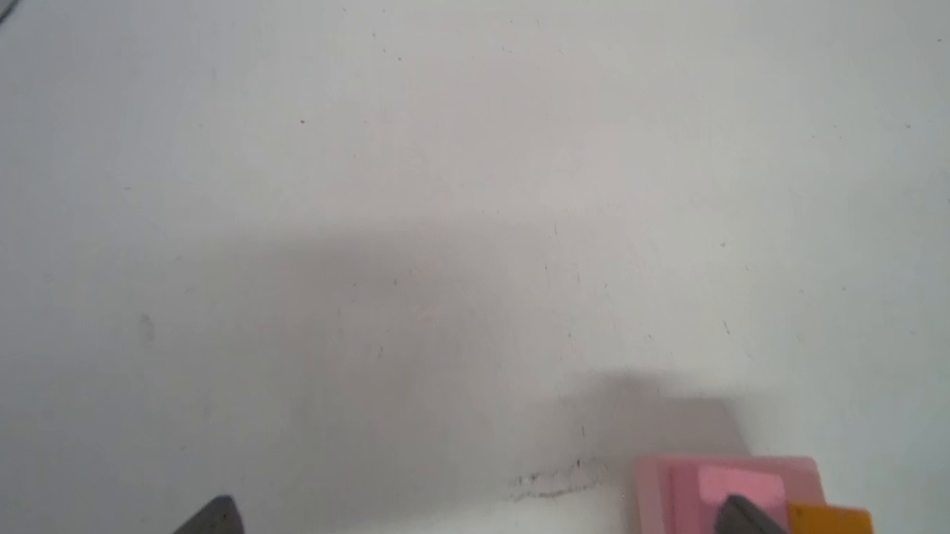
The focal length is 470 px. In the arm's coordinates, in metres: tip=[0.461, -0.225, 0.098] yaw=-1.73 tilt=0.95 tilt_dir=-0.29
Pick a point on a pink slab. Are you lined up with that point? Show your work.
Pink slab: pixel (660, 485)
Where the gripper would land, going straight down: (425, 515)
Offset right in the picture ≈ 0.074 m
Offset up in the picture ≈ 0.008 m
Picture right, in the arm's axes = (cos(yaw), sin(yaw)) = (cos(-1.73), sin(-1.73)) = (-0.159, -0.987)
Picture up, in the arm's axes = (-sin(yaw), cos(yaw)) = (0.987, -0.159)
Move = offset right · picture right + offset up · picture up = 0.074 · (-0.159, -0.987) + 0.008 · (0.987, -0.159) = (-0.004, -0.074) m
Target = tip + move = (0.461, -0.225) + (-0.004, -0.074) = (0.457, -0.299) m
Distance to move = √((-0.004)² + (-0.074)²) = 0.074 m
Lined up (within 0.02 m)? 0.074 ≥ 0.02, so no
